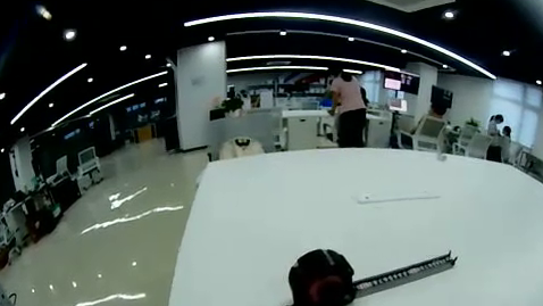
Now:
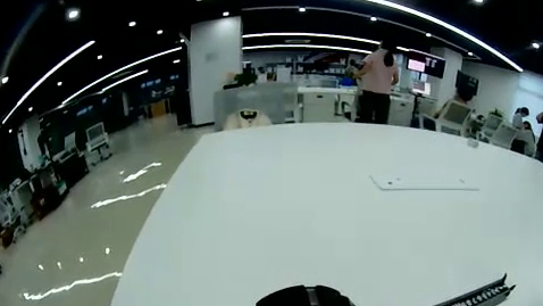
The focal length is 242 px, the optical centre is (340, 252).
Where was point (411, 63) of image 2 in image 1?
[388, 81]
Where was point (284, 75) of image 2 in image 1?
[267, 98]
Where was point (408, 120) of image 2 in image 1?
[386, 137]
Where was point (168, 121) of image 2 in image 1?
[155, 145]
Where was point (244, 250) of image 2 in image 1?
[271, 246]
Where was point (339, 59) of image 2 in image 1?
[318, 79]
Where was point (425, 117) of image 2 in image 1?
[402, 134]
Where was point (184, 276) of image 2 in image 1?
[230, 264]
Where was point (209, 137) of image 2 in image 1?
[216, 164]
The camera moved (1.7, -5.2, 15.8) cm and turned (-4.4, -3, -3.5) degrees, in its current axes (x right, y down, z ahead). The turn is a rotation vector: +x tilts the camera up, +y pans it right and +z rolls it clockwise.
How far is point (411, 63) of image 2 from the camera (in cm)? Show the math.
Match in image 1: (388, 81)
Lens distortion: too large to triangulate
Depth by eye ≈ 273.7 cm
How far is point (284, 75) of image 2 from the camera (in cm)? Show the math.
Match in image 1: (267, 98)
Lens distortion: too large to triangulate
Depth by eye ≈ 439.9 cm
